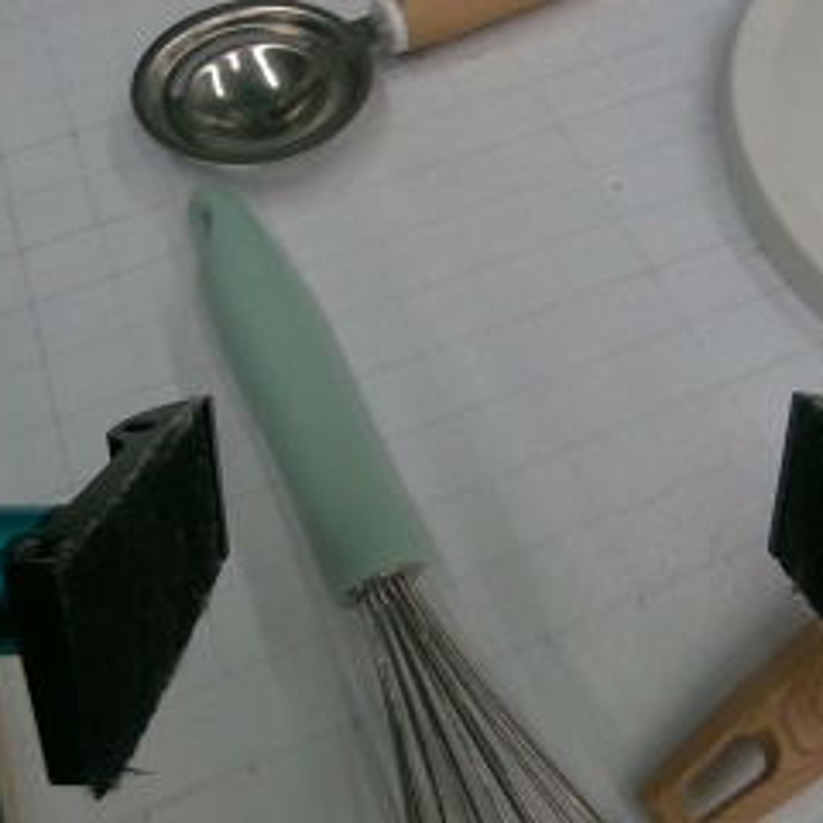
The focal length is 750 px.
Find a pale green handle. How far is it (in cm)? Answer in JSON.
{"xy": [282, 351], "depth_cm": 18.7}
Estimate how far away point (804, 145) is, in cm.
21.3
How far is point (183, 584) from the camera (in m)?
0.087
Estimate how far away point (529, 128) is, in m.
0.232
